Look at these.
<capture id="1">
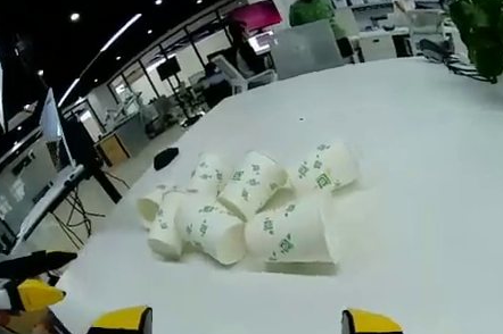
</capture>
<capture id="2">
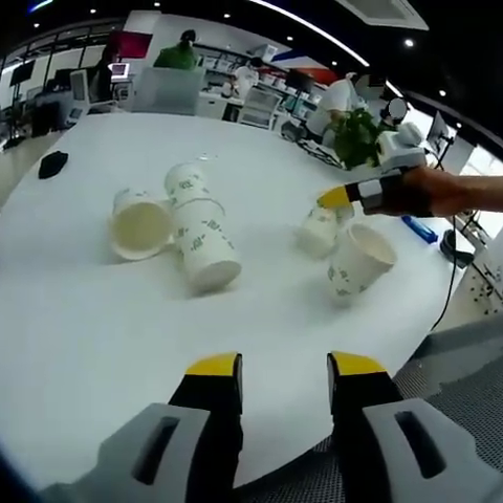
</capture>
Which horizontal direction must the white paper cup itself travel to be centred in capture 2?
left
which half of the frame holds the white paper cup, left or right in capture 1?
right
